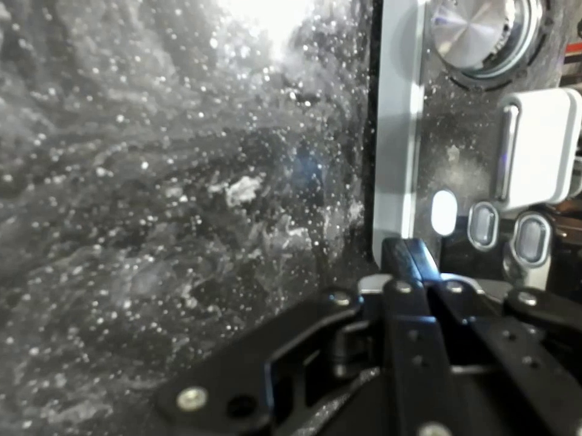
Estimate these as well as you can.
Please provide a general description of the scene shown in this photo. A black mechanical gripper reaches in from the bottom of the view, close to an appliance-like device with a round metal knob and several buttons or switches. The device stands at the right, while a dark, speckled surface with pale streaks fills the left side. The image is somewhat blurry, and a bright reflection appears near the top.
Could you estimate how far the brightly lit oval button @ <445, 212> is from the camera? About 16.0 cm.
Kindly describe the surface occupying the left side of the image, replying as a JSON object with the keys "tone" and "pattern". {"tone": "dark", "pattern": "white speckles and cloudy pale streaks"}
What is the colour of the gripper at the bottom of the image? Mainly black
